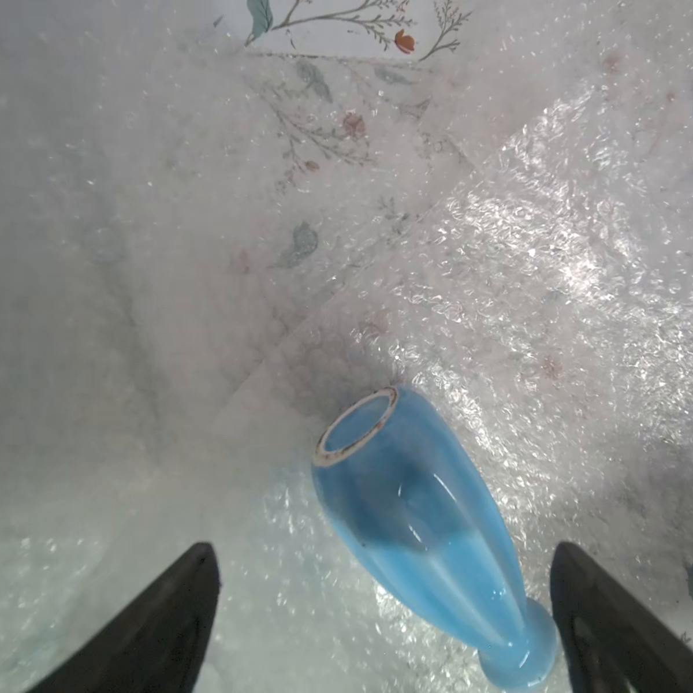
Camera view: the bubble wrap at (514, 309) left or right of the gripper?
I'd say right.
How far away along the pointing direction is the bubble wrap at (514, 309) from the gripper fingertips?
I'd say 13.2 centimeters.
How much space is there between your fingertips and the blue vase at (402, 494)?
My estimate: 3.3 centimeters.
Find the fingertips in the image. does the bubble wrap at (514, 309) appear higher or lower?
In the image, the bubble wrap at (514, 309) appears higher than the fingertips.
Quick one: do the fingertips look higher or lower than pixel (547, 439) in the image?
In the image, the fingertips appear lower than pixel (547, 439).
